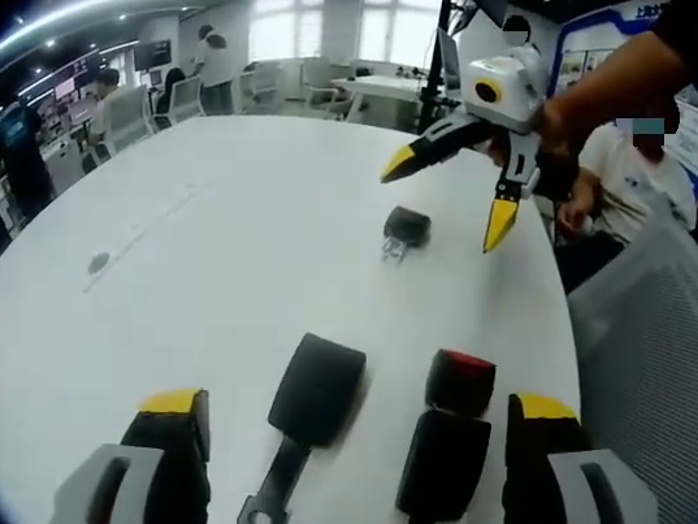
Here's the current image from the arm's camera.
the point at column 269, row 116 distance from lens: 78.1 centimeters
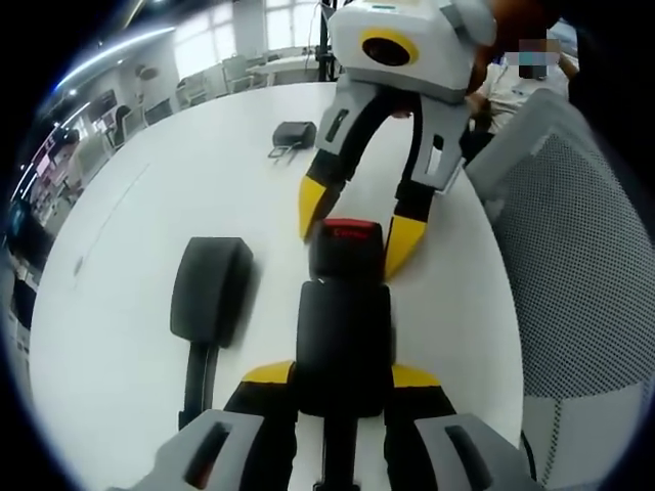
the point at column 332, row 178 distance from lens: 14.3 centimeters
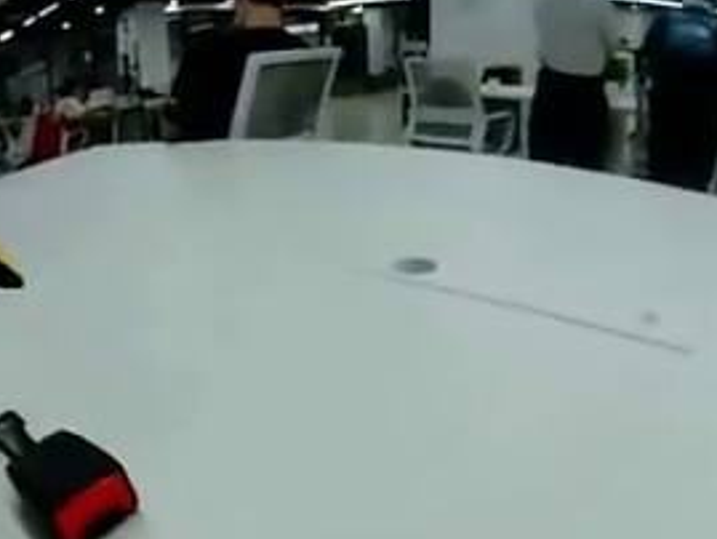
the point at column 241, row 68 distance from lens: 146.1 centimeters
